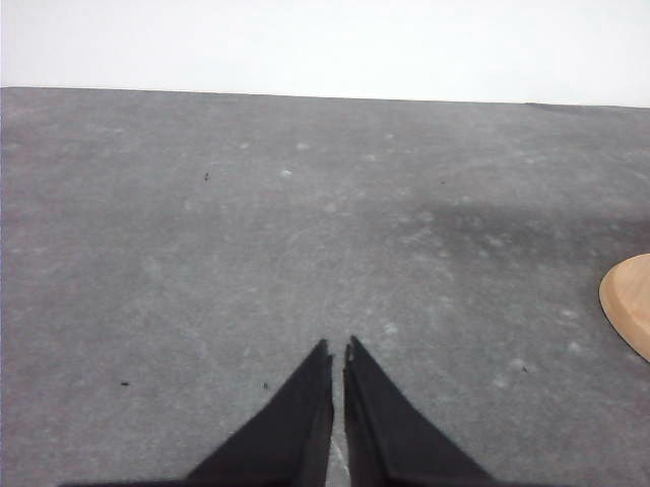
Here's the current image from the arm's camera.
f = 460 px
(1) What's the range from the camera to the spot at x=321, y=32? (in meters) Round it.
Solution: 0.65 meters
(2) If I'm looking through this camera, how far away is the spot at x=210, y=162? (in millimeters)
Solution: 485 millimeters
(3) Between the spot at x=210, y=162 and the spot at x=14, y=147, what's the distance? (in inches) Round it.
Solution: 8 inches
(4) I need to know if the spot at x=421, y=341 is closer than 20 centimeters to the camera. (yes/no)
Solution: no
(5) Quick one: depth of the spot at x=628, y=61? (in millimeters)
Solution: 709 millimeters
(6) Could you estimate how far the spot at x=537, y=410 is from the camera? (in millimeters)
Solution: 247 millimeters
